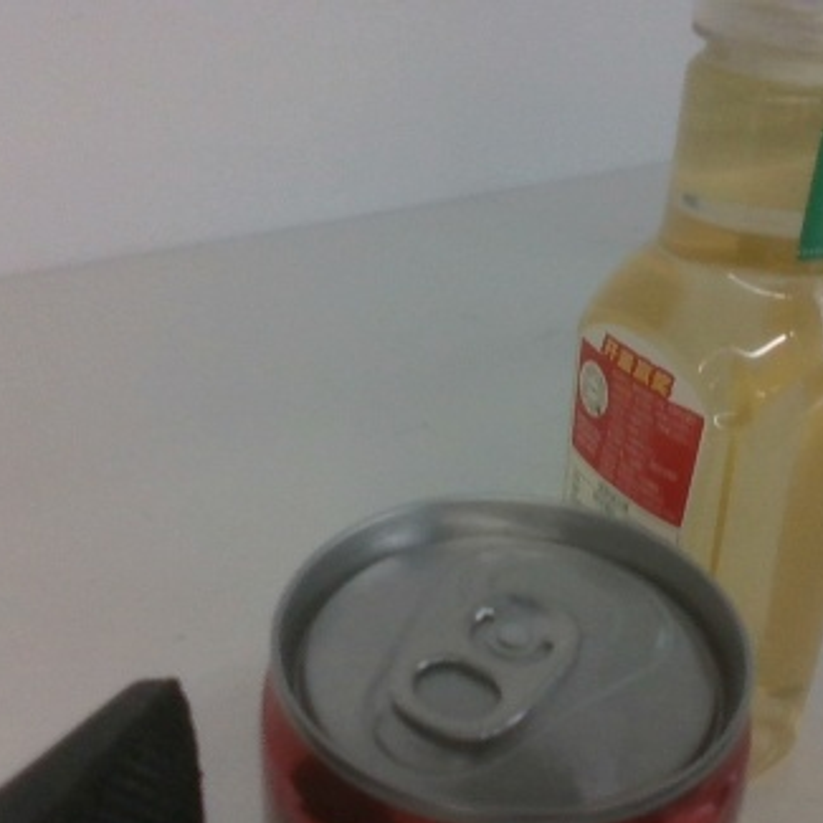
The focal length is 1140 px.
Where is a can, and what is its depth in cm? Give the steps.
Location: (507, 687)
Opposite edges: (264, 705), (745, 705)
Span in pixels = 745 - 264 = 481 px
Actual span ≈ 5.4 cm
Depth = focal length × actual span / span in pixels = 1140 × 5.4 / 481 = 12.8 cm
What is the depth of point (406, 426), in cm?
45.4
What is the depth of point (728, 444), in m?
0.237
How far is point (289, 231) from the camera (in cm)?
62.0
